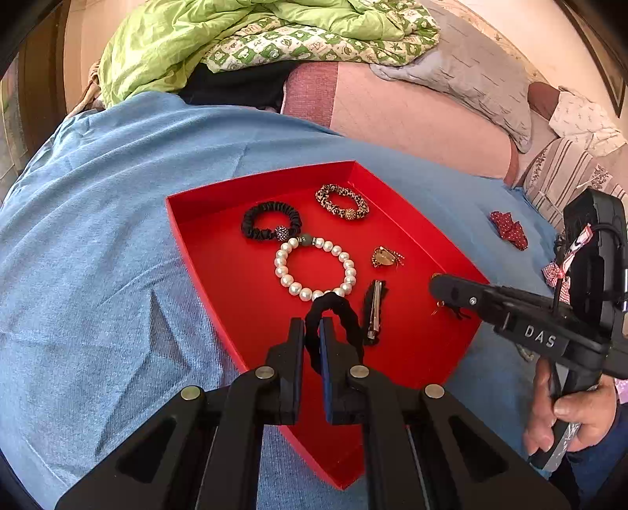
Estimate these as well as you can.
(1) Ranking pixel (395, 251) and pixel (216, 361) by distance from the camera, which comes out farther?
Solution: pixel (395, 251)
(2) What's the depth to pixel (343, 150)? In inches, please. Number only.
Solution: 15.9
(3) Roughly how far is pixel (343, 150) from pixel (307, 285) in the actual scene? In inches, please. Number only.
Solution: 12.4
(4) If I'm looking through this camera, how far away is pixel (268, 199)? In inches, please. Number only.
Solution: 9.9
(5) What is the depth value of pixel (307, 285)? In inches, please. Number only.
Solution: 7.6
(6) Find the depth of pixel (269, 64). In inches, please. Number only.
Solution: 15.4
(7) Camera distance of pixel (373, 113)? In inches, please. Number only.
Solution: 18.2
